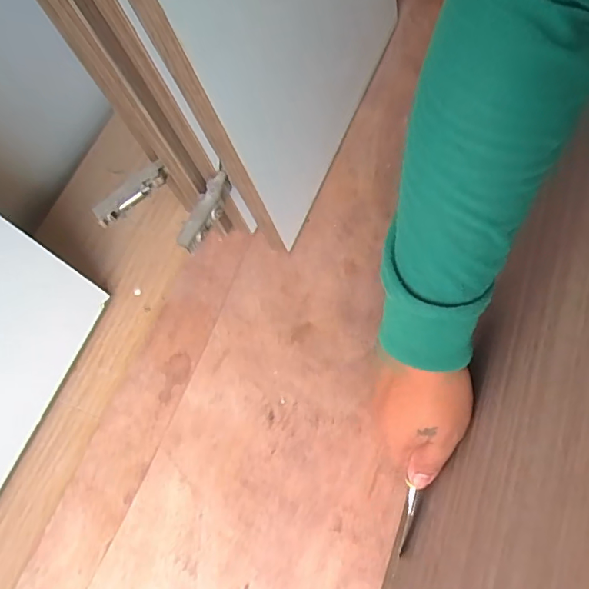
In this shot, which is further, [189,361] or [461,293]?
[189,361]

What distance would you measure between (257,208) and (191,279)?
0.120 m

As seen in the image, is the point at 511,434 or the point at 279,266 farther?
the point at 279,266

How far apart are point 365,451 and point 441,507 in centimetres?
10.2

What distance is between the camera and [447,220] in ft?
1.018

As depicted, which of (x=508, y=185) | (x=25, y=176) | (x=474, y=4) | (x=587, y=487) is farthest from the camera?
(x=25, y=176)

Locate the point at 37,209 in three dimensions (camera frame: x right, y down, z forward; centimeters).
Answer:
(-35.1, -11.6, 67.5)

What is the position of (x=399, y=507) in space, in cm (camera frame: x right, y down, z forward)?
(9.5, 19.2, 44.6)

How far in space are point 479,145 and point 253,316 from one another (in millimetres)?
288

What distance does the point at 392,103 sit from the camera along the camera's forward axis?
58.2 cm

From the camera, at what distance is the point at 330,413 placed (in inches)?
18.74

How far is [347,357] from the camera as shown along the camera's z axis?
494 mm

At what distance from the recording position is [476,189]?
29.4 cm

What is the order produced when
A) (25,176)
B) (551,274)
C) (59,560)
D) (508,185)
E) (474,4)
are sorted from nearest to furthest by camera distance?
1. (474,4)
2. (508,185)
3. (551,274)
4. (59,560)
5. (25,176)

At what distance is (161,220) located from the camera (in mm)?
552

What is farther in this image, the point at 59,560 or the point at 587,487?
the point at 59,560

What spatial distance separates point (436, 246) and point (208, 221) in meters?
0.198

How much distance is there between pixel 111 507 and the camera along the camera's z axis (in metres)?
0.448

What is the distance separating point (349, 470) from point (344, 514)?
0.038m

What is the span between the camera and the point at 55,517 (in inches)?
17.43

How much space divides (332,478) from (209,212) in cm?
26.5

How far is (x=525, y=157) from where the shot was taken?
28.7 centimetres

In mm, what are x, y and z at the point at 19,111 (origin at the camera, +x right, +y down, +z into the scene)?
(-454, -302, 817)
